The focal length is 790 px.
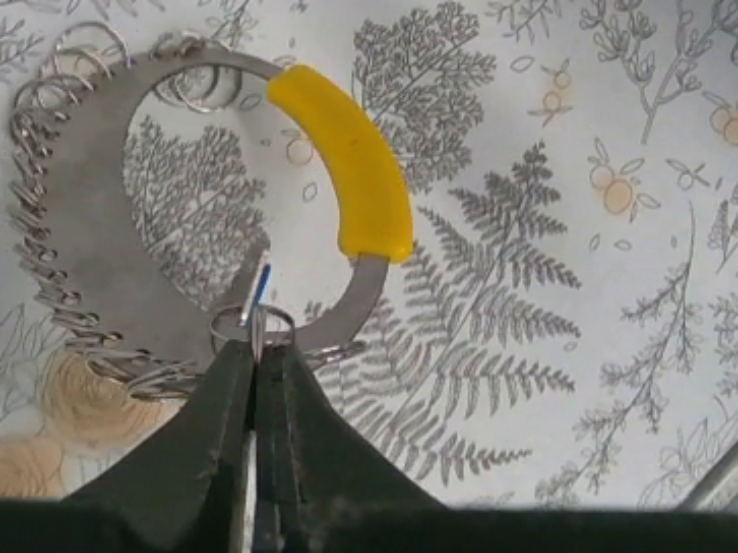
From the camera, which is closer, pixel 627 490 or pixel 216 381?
pixel 216 381

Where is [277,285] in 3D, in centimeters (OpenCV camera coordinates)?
(-3.0, 0.3, 25.8)

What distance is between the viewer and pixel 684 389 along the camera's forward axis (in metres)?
0.317

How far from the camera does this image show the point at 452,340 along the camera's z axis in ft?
0.922

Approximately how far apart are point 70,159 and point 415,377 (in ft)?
0.443

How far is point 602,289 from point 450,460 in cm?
8.4

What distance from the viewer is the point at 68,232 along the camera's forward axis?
22.9cm

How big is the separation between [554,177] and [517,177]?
0.015 metres

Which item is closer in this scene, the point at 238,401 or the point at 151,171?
the point at 238,401

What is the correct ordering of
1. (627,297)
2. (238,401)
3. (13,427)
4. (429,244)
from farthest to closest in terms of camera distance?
(627,297) → (429,244) → (13,427) → (238,401)

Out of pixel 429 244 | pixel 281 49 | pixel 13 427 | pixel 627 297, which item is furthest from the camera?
pixel 627 297

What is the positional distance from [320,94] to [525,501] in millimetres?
168

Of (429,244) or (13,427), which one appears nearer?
(13,427)

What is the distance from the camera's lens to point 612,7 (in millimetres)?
298

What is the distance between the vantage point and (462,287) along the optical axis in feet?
0.924

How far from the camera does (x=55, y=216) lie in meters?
0.229

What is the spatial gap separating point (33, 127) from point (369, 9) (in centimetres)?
11.6

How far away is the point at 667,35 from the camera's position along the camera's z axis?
1.008 ft

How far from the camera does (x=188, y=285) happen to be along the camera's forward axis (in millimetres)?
248

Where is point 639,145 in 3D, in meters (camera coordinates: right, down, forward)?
(0.099, -0.049, 0.305)

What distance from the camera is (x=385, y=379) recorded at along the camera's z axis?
273 millimetres

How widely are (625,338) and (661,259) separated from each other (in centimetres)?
3.3

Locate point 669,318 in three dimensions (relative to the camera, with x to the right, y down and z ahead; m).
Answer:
(0.112, 0.016, 0.313)
